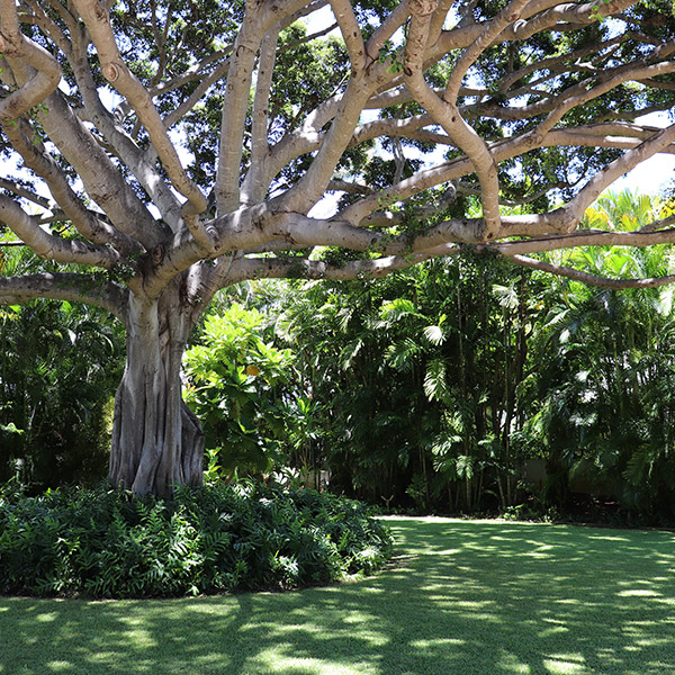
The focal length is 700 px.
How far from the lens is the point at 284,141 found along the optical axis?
7609 millimetres

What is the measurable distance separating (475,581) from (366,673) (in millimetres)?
2742

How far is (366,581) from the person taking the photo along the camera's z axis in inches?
234

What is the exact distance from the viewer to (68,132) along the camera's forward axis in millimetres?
6352

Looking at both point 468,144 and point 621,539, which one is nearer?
point 468,144

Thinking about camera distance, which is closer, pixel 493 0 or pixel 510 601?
pixel 510 601

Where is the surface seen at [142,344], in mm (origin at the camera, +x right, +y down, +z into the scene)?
(-2042, 77, 7371)

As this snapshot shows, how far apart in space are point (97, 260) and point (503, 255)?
3713 mm

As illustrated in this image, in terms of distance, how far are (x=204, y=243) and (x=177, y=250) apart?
0.46m

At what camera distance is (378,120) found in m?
7.33

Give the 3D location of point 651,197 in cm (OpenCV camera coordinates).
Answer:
(553, -246, 1240)

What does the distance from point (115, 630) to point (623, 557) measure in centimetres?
534

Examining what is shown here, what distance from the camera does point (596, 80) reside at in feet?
25.5

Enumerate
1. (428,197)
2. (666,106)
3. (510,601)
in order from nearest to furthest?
1. (510,601)
2. (428,197)
3. (666,106)

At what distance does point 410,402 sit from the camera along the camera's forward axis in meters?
13.4

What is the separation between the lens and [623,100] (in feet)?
30.1

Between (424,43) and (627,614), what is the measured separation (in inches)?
160

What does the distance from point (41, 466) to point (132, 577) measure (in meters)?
7.25

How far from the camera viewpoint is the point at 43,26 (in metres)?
7.34

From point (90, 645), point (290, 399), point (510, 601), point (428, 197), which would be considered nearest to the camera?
point (90, 645)

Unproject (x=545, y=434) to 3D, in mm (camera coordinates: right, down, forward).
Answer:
(3236, 1517, 10984)

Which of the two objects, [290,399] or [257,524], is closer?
[257,524]

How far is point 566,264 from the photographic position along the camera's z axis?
1169cm
